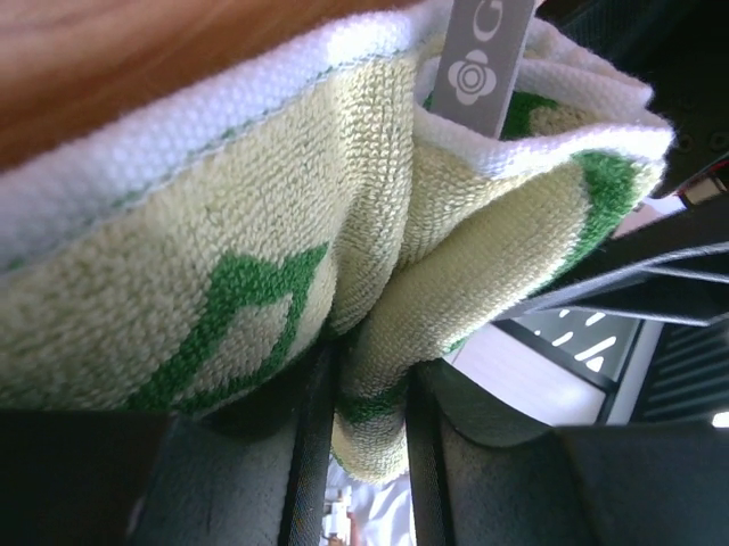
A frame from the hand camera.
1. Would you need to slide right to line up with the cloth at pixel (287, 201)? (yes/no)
No.
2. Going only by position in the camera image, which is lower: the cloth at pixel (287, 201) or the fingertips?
The fingertips.
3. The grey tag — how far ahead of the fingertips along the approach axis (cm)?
Around 1.5 centimeters.
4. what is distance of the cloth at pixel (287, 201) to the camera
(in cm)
Around 7.8 centimeters.
